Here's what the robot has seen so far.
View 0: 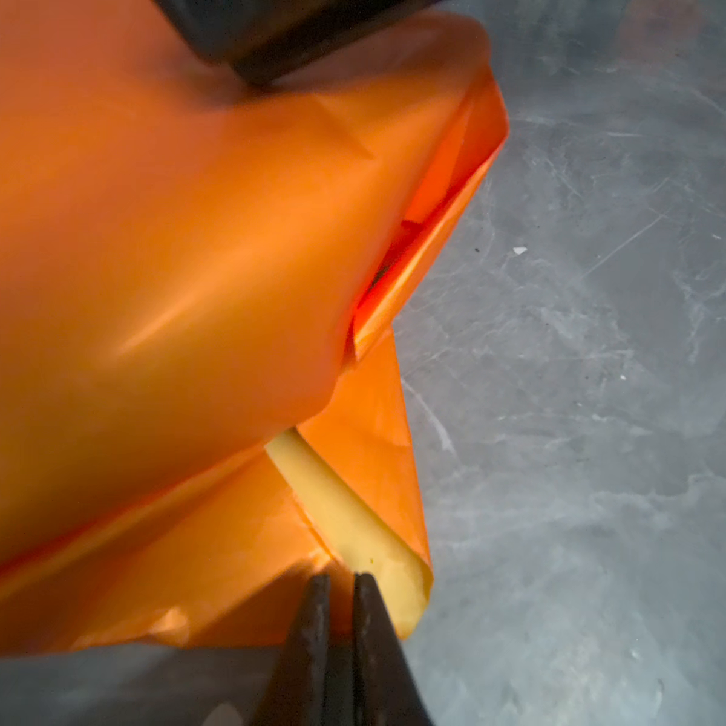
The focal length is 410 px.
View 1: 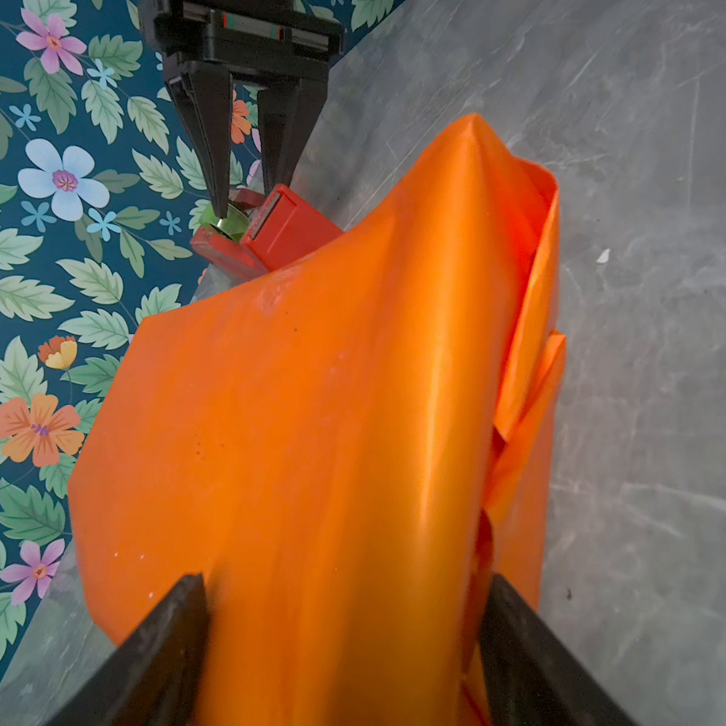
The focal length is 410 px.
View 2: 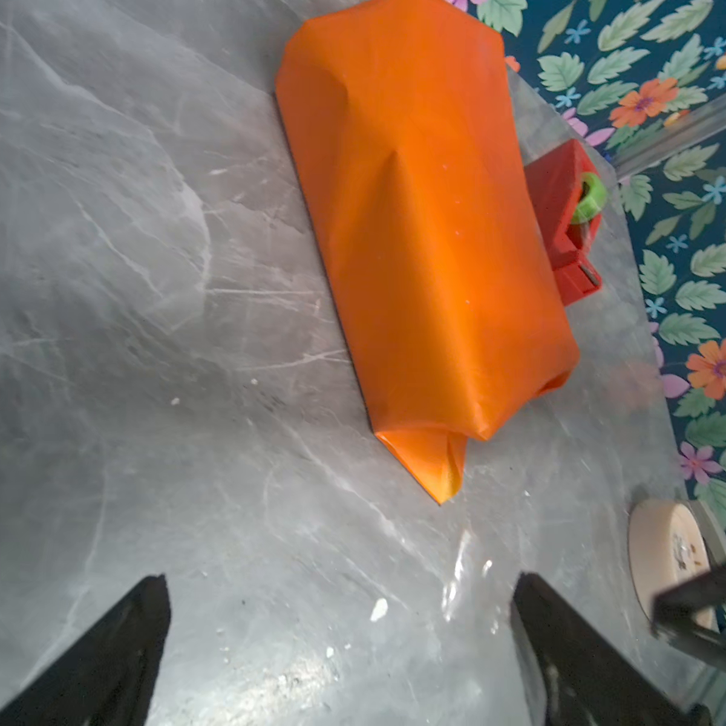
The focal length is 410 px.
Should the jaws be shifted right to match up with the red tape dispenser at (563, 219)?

yes

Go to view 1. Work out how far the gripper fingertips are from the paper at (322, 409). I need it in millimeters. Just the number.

42

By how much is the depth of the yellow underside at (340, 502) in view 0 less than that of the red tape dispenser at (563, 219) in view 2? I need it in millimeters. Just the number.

267

